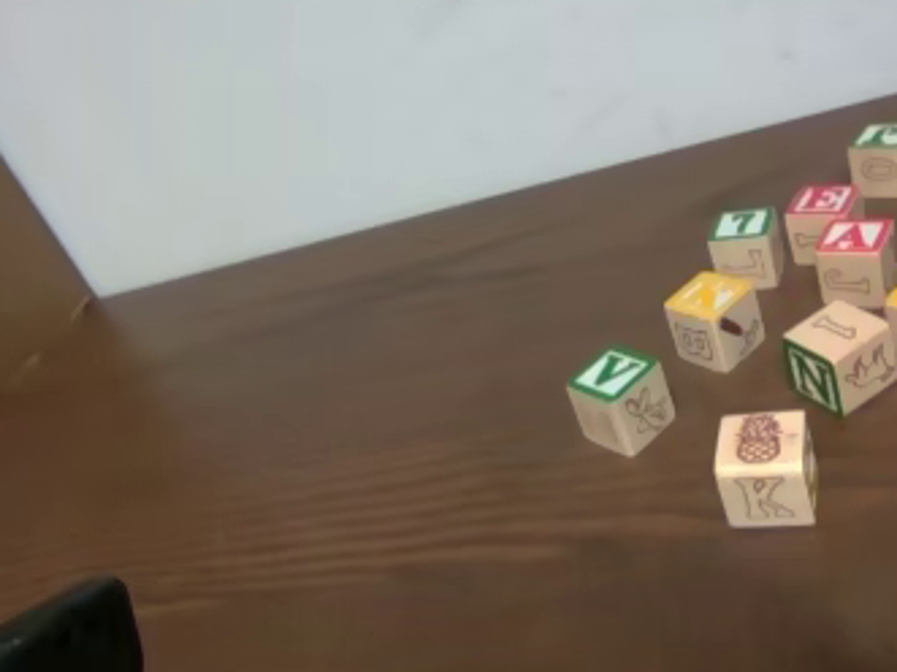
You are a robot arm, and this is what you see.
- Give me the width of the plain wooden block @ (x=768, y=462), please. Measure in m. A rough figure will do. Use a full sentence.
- To fit around the plain wooden block @ (x=768, y=462), the fingers should spread 0.03m.
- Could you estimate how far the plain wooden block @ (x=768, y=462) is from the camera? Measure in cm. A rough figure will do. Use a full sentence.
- The range from the camera to the plain wooden block @ (x=768, y=462) is 30cm.
